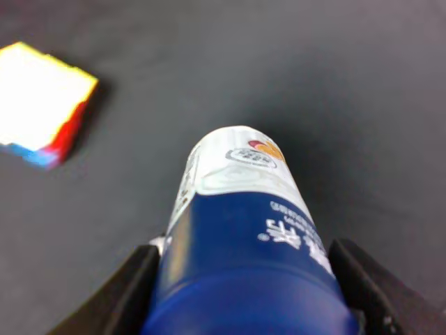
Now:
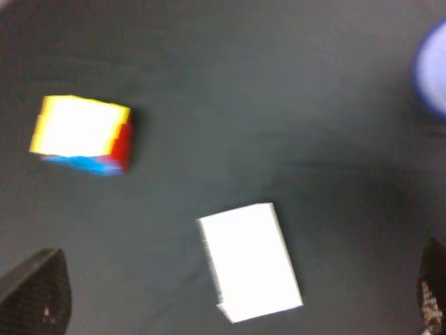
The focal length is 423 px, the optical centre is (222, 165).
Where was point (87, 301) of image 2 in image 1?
[26, 305]
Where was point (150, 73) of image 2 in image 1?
[168, 39]
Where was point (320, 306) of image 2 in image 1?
out of view
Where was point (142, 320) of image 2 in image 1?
out of view
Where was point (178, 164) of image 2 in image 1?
[176, 160]
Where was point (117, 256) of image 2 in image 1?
[76, 257]
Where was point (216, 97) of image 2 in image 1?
[238, 91]
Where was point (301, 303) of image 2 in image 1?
out of view
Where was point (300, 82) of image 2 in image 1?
[333, 99]
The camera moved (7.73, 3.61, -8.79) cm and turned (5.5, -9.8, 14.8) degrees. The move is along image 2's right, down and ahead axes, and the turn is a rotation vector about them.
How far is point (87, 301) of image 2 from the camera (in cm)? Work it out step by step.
Same point in image 1: (26, 305)
Lens distortion: small
With the camera's turn undone = (26, 305) rotated by (-5.5, 9.8, -14.8) degrees = (147, 379)
Parallax in y = 379 − 301 = 78 px
Pixels from centre = 379 − 165 = 214 px
Depth = (focal length × move down − pixels from centre × move ahead) / parallax = (423 × 3.61 − 214 × (-8.79)) / 78 = (1527.03 − (-1881.06)) / 78 = 3408.09 / 78 = 43.7 cm
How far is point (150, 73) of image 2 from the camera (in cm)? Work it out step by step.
Same point in image 1: (168, 39)
Lens distortion: small
With the camera's turn undone = (168, 39) rotated by (-5.5, 9.8, -14.8) degrees = (216, 91)
Parallax in x = 216 − 150 = 66 px
Pixels from centre = 216 − 222 = -6 px
Depth = (focal length × move right − pixels from centre × move ahead) / parallax = (423 × 7.73 − (-6) × (-8.79)) / 66 = (3269.79 − 52.74) / 66 = 3217.05 / 66 = 48.7 cm
